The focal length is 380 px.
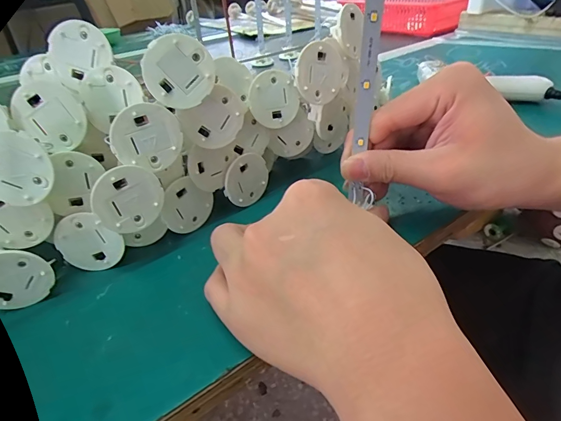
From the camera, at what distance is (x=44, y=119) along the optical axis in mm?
207

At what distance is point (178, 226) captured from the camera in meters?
0.251

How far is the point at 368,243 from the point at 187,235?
14.2cm

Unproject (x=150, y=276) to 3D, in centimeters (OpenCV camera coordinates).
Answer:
(-7.9, 4.0, 22.9)

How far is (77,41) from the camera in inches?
8.80

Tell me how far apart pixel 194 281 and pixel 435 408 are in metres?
0.145

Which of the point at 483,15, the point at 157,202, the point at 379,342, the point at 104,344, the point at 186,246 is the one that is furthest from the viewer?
the point at 483,15

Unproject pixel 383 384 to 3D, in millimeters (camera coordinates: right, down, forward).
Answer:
(36, 61, 131)

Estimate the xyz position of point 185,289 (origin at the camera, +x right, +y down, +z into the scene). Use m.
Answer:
(-0.055, 0.046, 0.217)

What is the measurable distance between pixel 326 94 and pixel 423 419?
0.643 feet

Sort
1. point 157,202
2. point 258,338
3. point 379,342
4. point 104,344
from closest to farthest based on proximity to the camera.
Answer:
point 379,342
point 258,338
point 104,344
point 157,202

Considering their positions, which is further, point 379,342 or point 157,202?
point 157,202

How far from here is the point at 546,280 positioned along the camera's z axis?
395 millimetres

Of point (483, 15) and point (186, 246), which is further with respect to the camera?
point (483, 15)

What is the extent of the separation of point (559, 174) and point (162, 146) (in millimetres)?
223

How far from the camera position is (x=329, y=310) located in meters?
0.147

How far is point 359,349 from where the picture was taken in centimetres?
13.9

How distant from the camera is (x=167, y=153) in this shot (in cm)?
22.1

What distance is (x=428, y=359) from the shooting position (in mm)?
129

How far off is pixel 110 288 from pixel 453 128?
0.215 m

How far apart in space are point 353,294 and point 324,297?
0.038 ft

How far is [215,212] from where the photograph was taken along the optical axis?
0.266 meters
